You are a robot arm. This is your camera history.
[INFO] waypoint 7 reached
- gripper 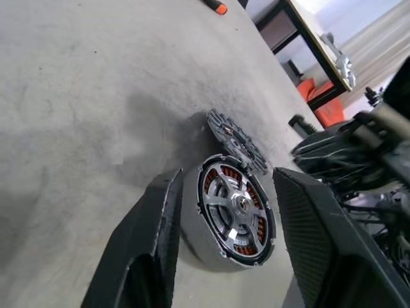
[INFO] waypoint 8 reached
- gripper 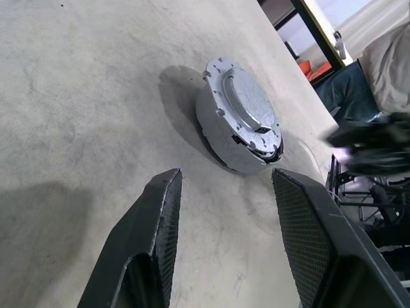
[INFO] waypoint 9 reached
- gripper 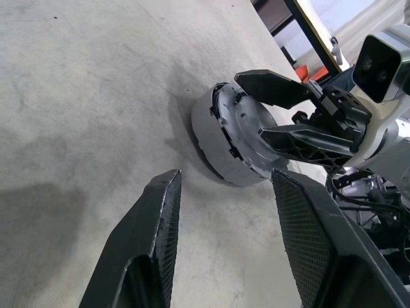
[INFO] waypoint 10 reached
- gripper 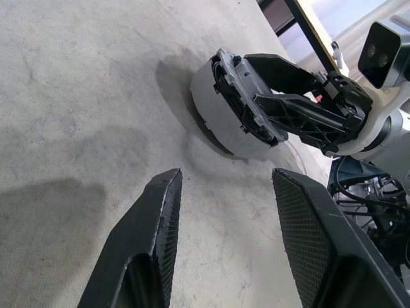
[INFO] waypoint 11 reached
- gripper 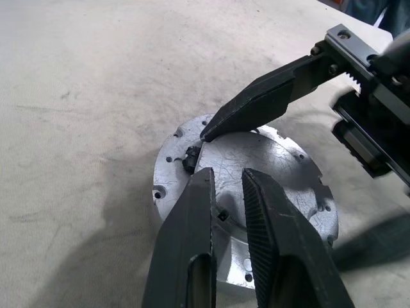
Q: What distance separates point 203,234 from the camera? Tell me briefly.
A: Approximately 6.3 cm.
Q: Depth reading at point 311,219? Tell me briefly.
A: 12.1 cm or so.
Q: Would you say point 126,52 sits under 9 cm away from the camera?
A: No.
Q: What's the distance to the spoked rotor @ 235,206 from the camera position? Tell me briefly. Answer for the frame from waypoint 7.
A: About 17.4 cm.
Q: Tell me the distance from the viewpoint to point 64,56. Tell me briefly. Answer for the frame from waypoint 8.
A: Maybe 13.0 cm.
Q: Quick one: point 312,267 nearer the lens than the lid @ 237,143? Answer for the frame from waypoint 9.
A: Yes.
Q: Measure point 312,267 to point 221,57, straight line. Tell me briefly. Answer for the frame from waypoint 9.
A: Around 26.6 cm.
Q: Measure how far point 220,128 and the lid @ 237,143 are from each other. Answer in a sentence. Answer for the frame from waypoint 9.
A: It comes to 1.6 cm.
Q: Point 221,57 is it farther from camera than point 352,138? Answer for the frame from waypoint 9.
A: Yes.
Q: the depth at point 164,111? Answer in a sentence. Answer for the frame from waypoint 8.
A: The depth is 16.9 cm.
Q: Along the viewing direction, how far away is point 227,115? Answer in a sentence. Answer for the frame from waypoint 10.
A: I'd estimate 16.5 cm.
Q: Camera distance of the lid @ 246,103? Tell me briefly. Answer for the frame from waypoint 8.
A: 18.7 cm from the camera.
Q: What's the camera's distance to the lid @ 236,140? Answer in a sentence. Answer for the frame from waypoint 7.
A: I'd estimate 24.8 cm.
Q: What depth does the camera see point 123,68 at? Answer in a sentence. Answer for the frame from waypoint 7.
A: The depth is 20.3 cm.
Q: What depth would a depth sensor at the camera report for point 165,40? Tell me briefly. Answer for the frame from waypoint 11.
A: 19.9 cm from the camera.
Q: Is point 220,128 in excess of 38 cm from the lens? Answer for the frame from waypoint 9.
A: No.
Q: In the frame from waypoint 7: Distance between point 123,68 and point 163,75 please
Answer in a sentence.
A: It's about 4.5 cm.
